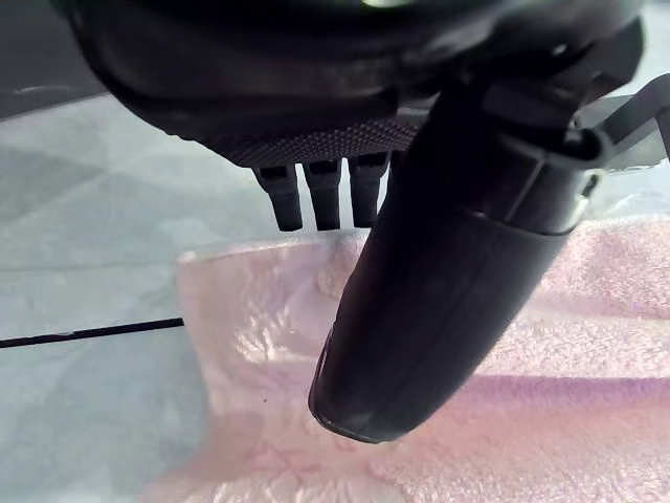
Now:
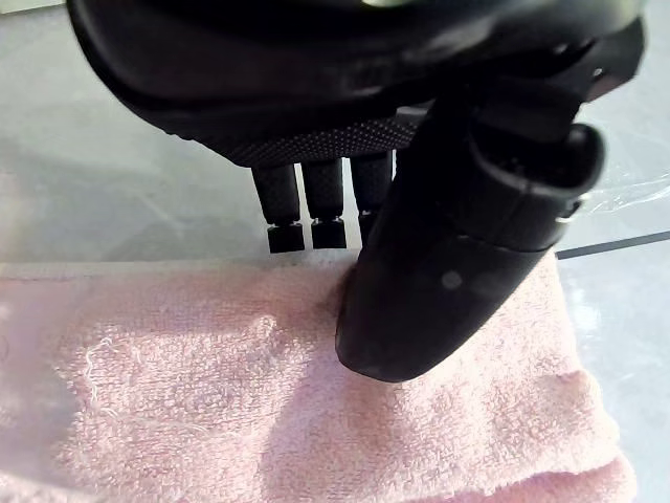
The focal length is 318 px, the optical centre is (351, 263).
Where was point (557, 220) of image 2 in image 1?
on the gripper
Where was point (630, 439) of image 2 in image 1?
out of view
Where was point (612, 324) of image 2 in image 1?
out of view
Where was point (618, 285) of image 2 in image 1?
out of view
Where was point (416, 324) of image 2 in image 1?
on the gripper
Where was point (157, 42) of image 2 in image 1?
on the gripper
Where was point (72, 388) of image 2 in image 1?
hidden
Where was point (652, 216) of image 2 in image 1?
out of view
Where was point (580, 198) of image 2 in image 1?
on the gripper
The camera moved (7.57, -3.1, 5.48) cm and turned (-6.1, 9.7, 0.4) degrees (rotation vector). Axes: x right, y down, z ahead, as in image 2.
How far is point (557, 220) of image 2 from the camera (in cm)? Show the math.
Same point in image 1: it moves with the camera, so can't triangulate
Depth ≈ 4.6 cm
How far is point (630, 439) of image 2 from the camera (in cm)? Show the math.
Same point in image 1: out of view, so can't triangulate
Depth ≈ 21.1 cm
